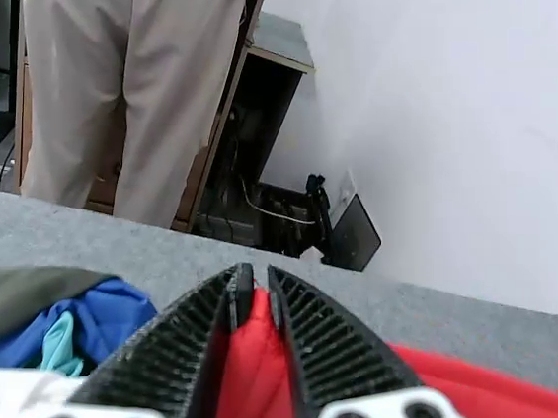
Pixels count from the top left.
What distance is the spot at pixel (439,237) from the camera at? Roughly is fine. 1.07m.
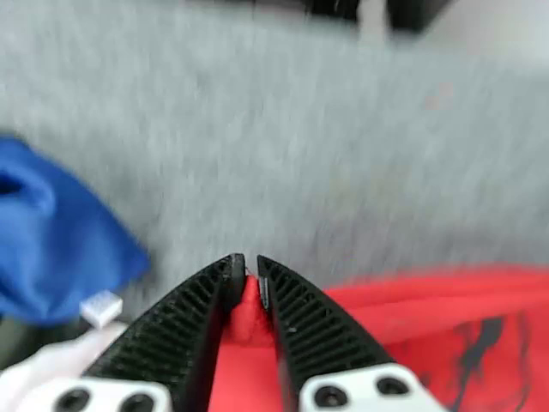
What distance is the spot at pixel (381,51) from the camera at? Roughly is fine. 0.30m.
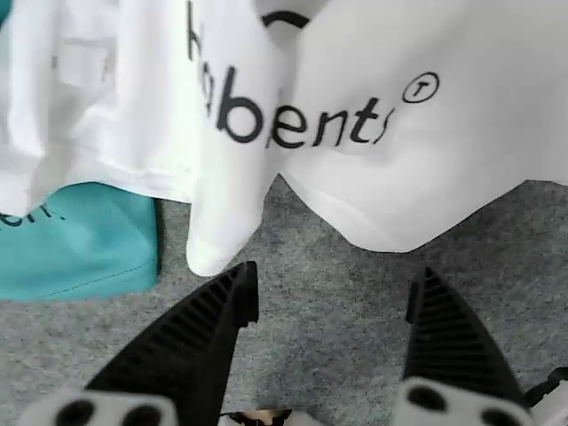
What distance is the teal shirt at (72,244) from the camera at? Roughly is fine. 0.20m.
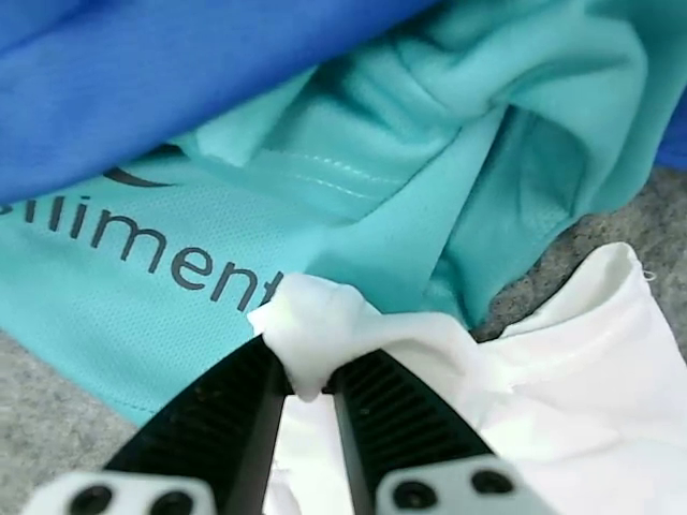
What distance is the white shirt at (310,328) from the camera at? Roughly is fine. 0.12m.
